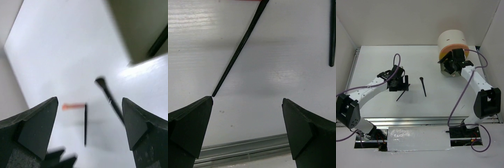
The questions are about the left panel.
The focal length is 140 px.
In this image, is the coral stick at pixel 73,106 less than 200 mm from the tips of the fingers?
No
